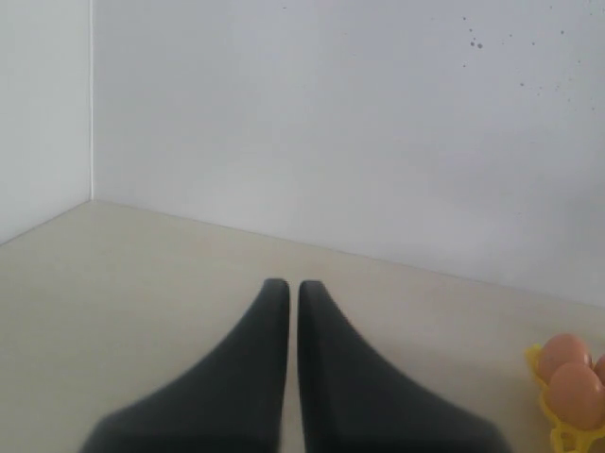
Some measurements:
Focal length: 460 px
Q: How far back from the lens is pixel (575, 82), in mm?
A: 576
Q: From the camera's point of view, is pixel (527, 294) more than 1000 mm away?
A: no
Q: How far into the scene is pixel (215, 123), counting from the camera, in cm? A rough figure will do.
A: 69
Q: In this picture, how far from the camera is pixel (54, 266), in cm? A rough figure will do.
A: 56
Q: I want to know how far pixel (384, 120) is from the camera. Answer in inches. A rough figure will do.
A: 25
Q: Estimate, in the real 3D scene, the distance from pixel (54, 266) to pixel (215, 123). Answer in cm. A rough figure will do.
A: 29
